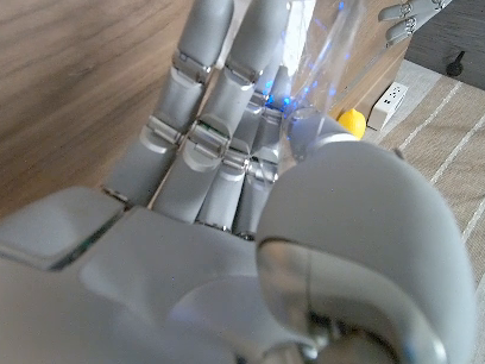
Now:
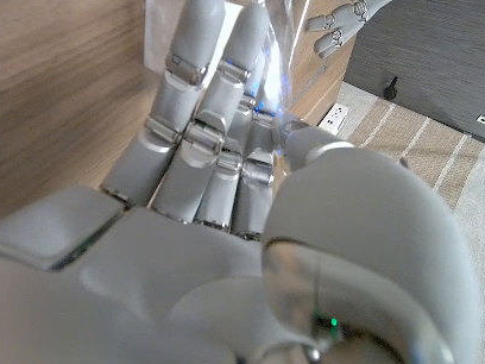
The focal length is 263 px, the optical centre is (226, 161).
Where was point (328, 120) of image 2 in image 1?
[385, 100]
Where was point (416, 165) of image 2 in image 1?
[481, 148]
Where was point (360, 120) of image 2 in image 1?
[420, 100]
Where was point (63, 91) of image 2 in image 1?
hidden
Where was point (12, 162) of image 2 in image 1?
hidden
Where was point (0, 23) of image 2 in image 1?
[167, 33]
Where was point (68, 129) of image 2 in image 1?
hidden
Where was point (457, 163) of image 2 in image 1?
out of view
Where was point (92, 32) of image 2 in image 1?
hidden
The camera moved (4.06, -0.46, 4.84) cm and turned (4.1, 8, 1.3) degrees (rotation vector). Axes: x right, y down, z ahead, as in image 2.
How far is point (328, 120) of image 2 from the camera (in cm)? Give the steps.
In image 1: (385, 100)
Lens distortion: small
With the camera's turn undone = (385, 100) rotated by (-4.1, -8, -1.3) degrees = (336, 120)
Shift in x = 336 - 328 = 8 px, too small to triangulate
Depth by eye ~ 75.7 cm
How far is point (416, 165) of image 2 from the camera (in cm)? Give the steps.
In image 1: (481, 148)
Lens distortion: small
With the camera's turn undone = (481, 148) rotated by (-4.1, -8, -1.3) degrees = (417, 163)
Shift in y = 163 - 165 = -2 px, too small to triangulate
Depth by eye ~ 72.0 cm
